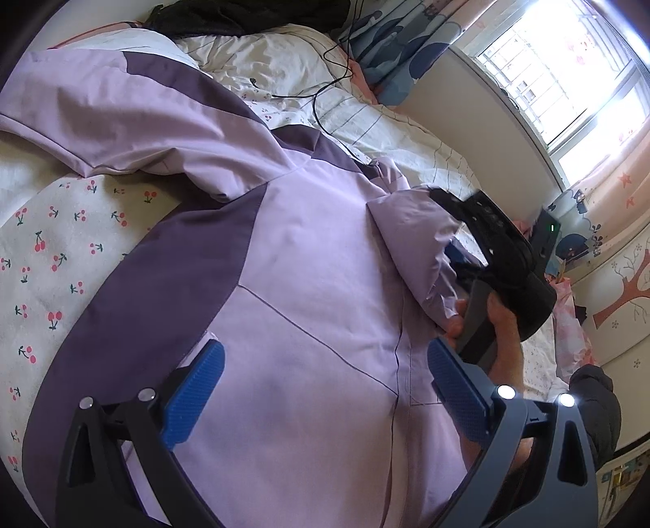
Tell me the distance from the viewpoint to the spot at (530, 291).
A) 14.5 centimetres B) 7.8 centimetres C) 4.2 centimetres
A
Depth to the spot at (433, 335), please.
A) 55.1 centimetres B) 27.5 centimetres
B
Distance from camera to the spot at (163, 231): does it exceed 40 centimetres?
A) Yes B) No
B
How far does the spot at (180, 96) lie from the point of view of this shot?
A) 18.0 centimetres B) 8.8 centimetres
A
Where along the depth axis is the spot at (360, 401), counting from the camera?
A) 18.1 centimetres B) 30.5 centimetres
A
